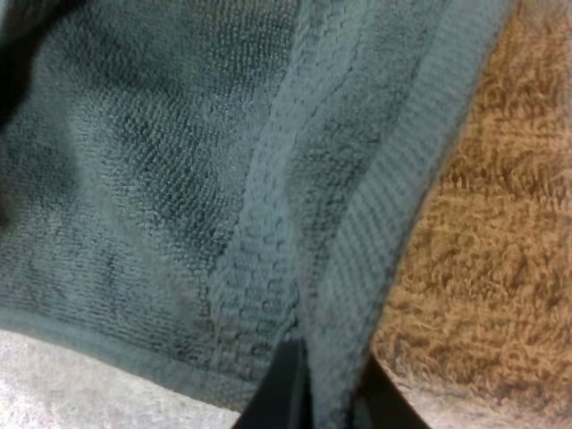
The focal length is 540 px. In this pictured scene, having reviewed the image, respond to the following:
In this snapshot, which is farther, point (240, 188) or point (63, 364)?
point (63, 364)

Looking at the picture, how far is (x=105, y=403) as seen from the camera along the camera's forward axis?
21.3cm

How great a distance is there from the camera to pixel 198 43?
146 mm

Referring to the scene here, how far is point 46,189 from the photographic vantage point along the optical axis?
16.0 cm

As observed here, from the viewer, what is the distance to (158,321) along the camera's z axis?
143 millimetres

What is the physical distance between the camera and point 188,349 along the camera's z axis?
0.140 m

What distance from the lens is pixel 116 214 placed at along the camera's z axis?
15.1cm

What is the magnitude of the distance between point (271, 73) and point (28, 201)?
0.081m

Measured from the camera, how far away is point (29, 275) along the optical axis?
15.8cm

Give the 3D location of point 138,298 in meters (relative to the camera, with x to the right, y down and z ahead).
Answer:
(-0.041, 0.020, 0.146)

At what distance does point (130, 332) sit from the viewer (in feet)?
0.479

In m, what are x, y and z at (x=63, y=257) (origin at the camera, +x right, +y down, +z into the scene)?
(-0.065, 0.010, 0.155)

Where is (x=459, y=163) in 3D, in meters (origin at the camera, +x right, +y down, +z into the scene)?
(0.054, -0.019, 0.178)

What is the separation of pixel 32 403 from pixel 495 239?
0.187 meters

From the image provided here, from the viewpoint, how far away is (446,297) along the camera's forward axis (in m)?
0.183

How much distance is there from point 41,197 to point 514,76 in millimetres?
148

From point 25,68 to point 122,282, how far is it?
7.0 centimetres

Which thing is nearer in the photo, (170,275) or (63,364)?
(170,275)

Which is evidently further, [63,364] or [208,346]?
[63,364]

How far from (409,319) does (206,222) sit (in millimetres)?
84

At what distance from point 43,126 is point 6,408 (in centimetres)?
12.8
